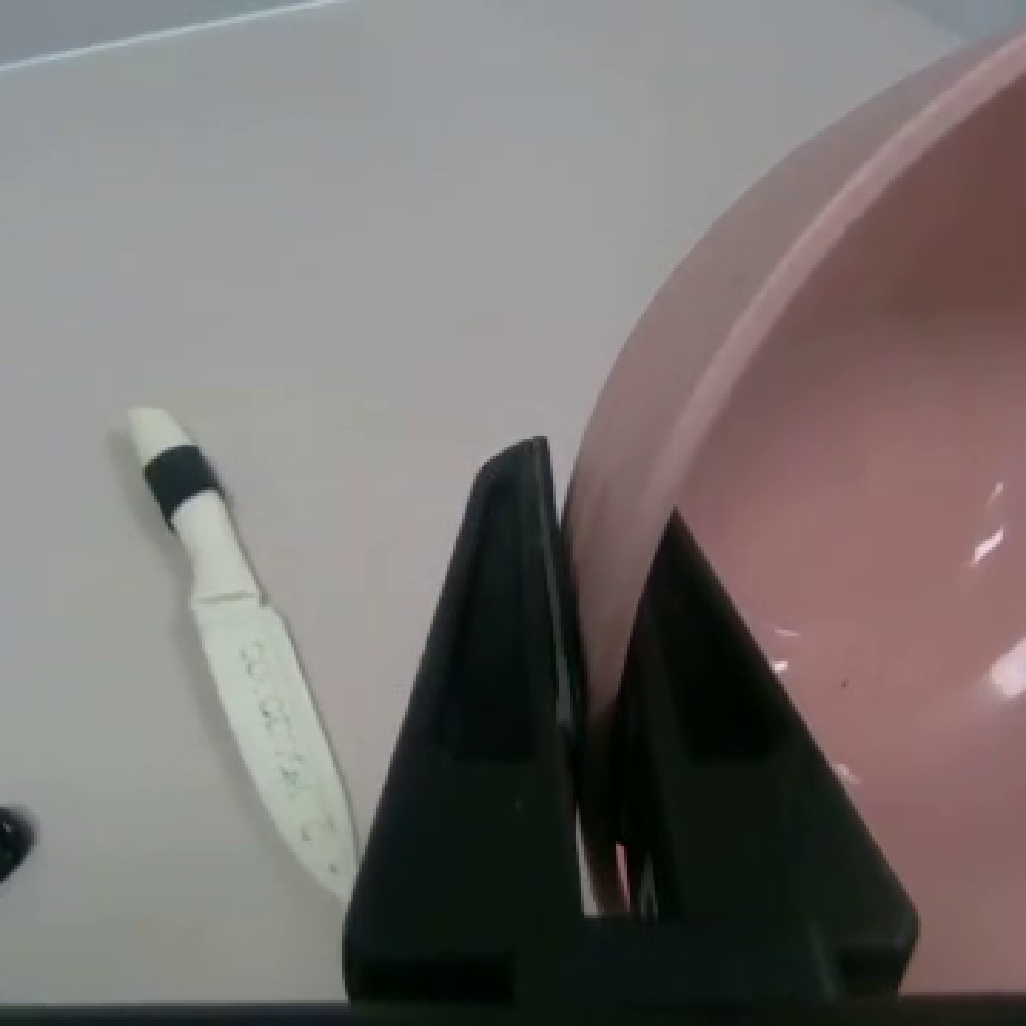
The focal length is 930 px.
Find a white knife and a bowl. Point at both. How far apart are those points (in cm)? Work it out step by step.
White knife: pixel (240, 662), depth ≈ 29.2 cm
Bowl: pixel (1018, 485), depth ≈ 14.7 cm
Difference in the image plane ≈ 17.2 cm
Depth difference = 29.2 − 14.7 = 14.5 cm
Distance = √(difference in the image plane² + depth difference²) = √(17.2² + 14.5²) = 22.5 cm
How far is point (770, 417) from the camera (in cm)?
13.2
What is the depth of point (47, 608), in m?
0.310
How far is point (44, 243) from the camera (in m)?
0.444
